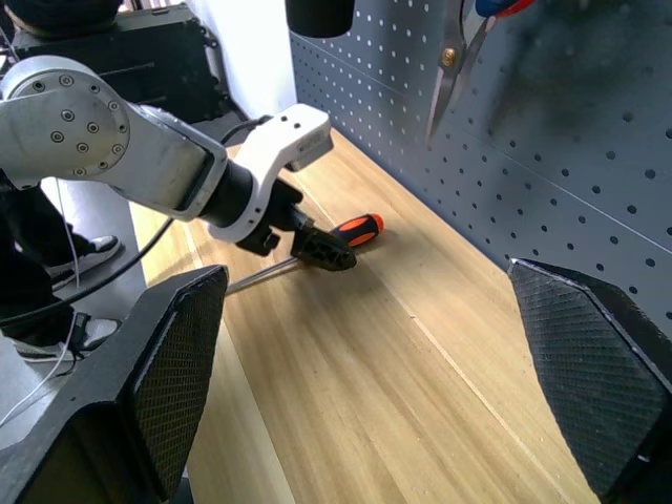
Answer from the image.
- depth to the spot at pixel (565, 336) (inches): 3.1
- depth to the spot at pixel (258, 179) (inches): 11.5
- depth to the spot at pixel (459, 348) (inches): 12.3
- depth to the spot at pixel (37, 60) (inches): 8.2
